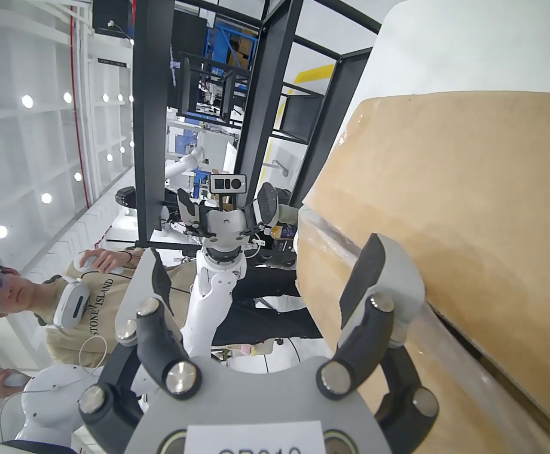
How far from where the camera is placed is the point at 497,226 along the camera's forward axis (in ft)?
0.290

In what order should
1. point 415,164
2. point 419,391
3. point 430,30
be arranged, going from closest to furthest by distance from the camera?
point 419,391 → point 415,164 → point 430,30

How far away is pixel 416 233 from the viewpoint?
123 millimetres

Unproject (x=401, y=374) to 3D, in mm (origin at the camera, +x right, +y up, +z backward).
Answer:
(47, -53, -71)

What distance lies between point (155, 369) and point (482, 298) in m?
0.133

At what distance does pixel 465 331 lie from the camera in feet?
0.296

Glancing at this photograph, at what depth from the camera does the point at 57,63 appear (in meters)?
3.017

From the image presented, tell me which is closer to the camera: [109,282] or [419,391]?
[419,391]

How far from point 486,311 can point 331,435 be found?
0.090m

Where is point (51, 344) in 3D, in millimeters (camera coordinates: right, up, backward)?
(-677, -371, -595)

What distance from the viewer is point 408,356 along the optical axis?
7.6cm

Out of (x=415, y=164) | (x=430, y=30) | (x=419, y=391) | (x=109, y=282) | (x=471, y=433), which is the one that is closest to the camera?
(x=419, y=391)

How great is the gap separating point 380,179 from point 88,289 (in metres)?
0.905

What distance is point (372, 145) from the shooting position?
173mm

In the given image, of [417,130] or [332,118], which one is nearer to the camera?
[417,130]

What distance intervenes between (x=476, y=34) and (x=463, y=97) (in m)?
0.256

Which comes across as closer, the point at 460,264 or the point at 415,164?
the point at 460,264

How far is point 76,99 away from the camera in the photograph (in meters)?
3.433

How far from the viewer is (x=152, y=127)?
57.5 cm

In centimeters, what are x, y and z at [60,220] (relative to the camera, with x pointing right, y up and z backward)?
(-390.9, 7.2, -371.0)

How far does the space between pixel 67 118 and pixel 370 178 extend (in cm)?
538.3

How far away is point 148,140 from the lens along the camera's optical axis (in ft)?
1.825

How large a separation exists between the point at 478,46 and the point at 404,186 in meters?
0.284
